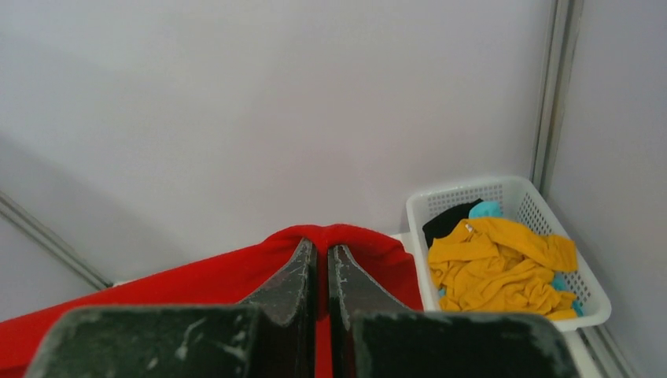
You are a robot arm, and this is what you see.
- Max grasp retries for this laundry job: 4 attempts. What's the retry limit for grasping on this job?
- The limit is 4 attempts.
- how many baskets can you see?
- There is one basket.
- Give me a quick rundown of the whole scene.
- A dark gripper is at the bottom of the view, with a red cloth at its fingers that stretches off to the left. To the right is a white perforated basket holding yellow, blue and black fabric. The surroundings are plain pale panels with metal strips at the edges.
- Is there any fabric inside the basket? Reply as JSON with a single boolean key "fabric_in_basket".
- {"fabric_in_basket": true}
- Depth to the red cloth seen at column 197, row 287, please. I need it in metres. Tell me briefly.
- The depth is 0.181 metres.
